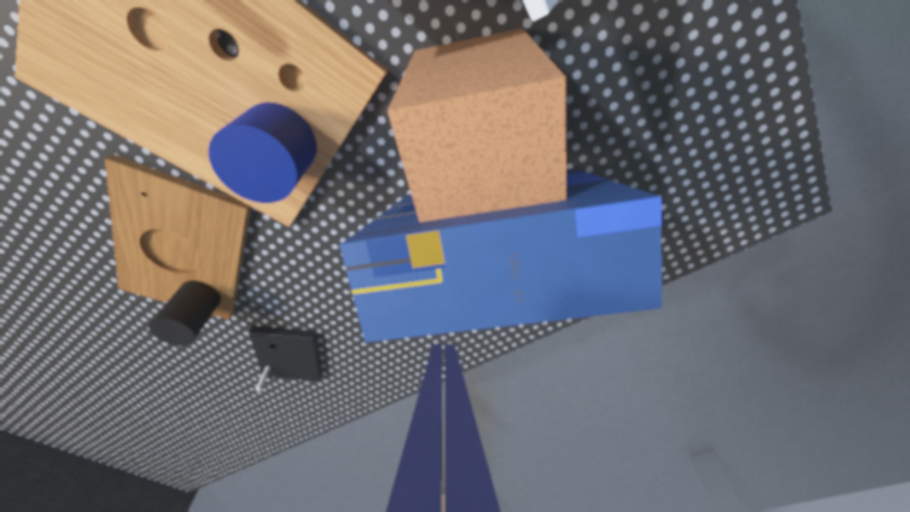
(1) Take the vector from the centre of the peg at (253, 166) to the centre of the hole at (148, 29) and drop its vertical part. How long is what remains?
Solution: 8.9 cm
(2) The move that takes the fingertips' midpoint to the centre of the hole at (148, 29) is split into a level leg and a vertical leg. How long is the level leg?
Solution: 19.4 cm
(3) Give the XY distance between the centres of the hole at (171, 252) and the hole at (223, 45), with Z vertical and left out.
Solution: 19.4 cm
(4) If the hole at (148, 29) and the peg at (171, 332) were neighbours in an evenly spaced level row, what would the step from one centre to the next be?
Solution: 22.8 cm
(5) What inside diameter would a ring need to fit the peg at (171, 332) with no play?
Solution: 3.7 cm
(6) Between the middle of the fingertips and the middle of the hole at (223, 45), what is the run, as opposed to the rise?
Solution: 15.2 cm
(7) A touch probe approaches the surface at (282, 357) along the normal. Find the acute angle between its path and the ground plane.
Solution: 90 deg
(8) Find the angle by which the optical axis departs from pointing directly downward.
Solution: 38 deg
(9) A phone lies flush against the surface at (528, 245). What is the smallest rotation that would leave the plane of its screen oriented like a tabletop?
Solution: 22 deg
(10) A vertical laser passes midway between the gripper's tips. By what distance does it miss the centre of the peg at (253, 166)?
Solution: 12.1 cm
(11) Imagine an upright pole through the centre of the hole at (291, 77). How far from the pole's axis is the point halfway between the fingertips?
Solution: 11.1 cm
